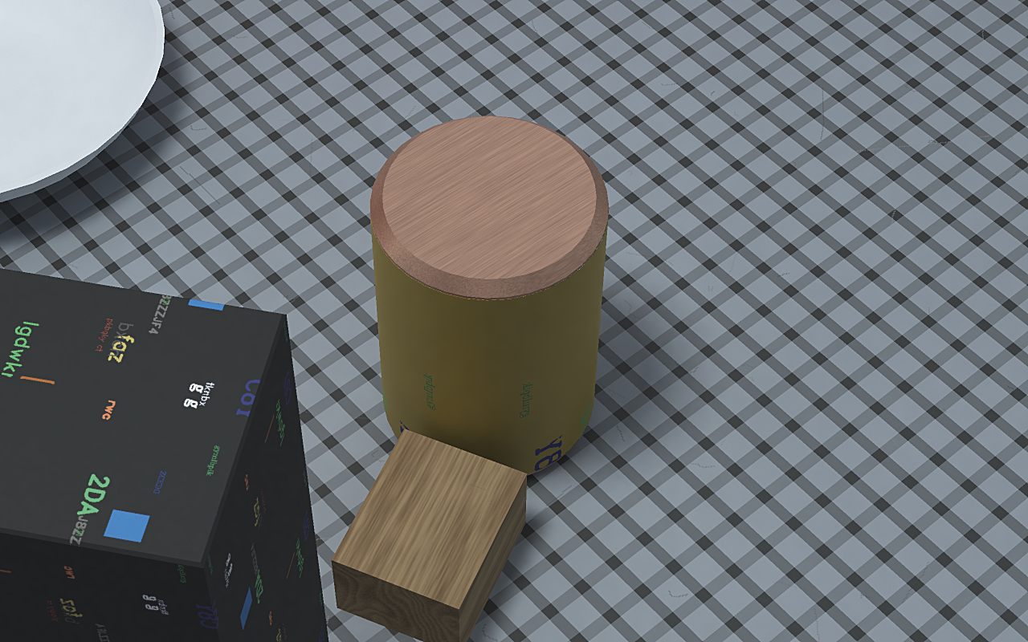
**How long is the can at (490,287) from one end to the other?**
around 112 mm

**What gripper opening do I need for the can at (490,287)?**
Looks like 72 mm.

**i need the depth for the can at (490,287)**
Roughly 597 mm.

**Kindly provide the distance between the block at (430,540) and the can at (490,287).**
90 mm

